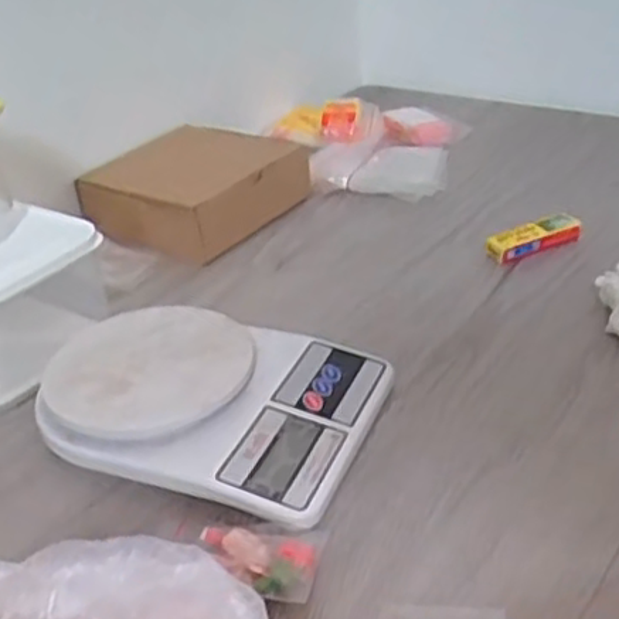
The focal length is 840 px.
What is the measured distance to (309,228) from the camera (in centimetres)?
73.6

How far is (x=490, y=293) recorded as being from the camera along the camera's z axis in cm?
63.7

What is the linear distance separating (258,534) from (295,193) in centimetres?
43.0

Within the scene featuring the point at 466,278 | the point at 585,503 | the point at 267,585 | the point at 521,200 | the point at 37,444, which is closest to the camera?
the point at 267,585

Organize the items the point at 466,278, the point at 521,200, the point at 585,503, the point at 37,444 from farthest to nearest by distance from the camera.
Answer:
the point at 521,200 → the point at 466,278 → the point at 37,444 → the point at 585,503

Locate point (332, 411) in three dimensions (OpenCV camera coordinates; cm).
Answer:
(1.4, 6.3, 52.0)

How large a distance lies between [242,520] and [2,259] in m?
0.253

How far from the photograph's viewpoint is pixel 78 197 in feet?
2.592

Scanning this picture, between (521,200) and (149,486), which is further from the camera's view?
(521,200)

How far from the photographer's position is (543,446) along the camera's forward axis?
49.6 cm

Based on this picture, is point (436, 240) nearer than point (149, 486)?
No

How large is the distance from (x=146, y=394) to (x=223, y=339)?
6.9 cm

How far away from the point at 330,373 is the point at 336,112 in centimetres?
45.4

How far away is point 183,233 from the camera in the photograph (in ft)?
2.424

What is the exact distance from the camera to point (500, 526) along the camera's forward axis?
449 mm

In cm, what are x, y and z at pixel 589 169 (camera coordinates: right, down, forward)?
(27.1, -13.5, 79.8)

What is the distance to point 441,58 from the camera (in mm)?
964

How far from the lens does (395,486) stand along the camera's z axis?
0.475 metres

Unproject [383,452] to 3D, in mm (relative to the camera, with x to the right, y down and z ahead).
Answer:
(44, 85, 498)

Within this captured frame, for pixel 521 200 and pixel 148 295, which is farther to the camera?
pixel 521 200

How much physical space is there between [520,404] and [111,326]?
282 millimetres

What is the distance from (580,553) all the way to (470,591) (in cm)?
6.4

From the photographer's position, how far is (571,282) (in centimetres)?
63.3
